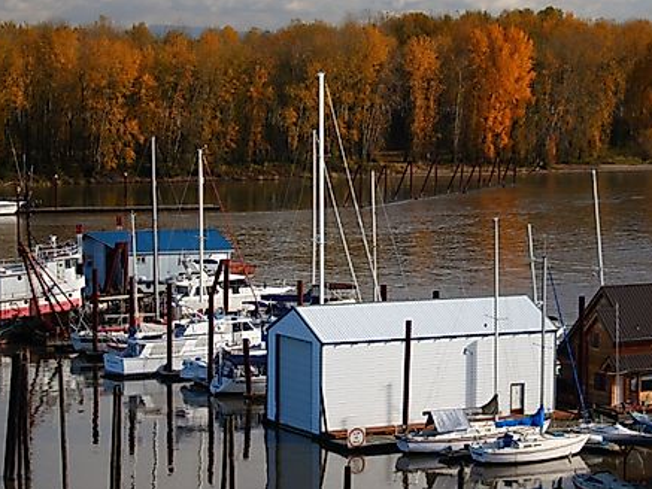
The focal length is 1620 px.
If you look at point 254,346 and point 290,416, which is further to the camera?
point 254,346

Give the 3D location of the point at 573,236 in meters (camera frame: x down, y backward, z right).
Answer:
(-0.37, -73.65, 11.29)

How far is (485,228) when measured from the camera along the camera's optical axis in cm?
7900

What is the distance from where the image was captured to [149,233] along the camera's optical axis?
57.2 m

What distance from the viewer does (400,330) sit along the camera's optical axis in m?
34.5

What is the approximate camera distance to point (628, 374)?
119ft

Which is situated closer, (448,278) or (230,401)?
(230,401)

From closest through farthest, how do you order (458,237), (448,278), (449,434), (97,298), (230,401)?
(449,434) < (230,401) < (97,298) < (448,278) < (458,237)

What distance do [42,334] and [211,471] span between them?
17.1 m

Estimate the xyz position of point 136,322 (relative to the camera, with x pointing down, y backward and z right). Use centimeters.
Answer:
(224, -4645, -540)

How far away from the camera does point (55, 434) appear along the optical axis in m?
36.0

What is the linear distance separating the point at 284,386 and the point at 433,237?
40.2 meters

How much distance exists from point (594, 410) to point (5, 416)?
1358cm

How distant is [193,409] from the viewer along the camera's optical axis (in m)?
38.6

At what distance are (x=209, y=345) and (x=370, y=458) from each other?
785 cm

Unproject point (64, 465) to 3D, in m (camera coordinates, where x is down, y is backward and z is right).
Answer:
(4.14, -30.42, -4.87)

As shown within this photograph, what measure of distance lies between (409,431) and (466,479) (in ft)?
8.70

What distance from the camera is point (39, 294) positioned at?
50.2 meters

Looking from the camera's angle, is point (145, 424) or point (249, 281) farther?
point (249, 281)

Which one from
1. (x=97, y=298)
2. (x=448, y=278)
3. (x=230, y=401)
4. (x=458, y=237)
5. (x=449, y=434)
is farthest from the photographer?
(x=458, y=237)

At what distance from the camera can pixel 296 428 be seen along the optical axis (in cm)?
3478

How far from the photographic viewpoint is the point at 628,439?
3280cm

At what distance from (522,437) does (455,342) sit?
10.6ft
